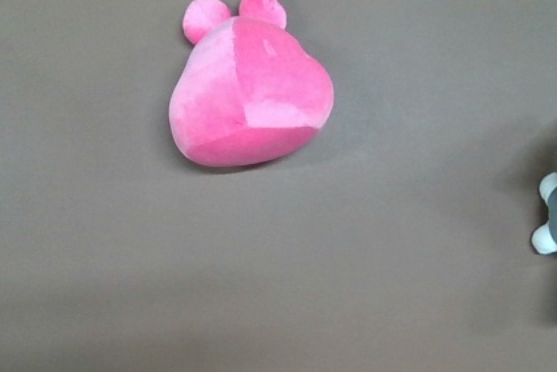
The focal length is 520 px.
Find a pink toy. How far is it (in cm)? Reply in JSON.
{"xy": [252, 99], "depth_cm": 53.2}
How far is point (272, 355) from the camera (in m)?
0.718
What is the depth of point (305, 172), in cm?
68.8
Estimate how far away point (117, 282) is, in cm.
69.2
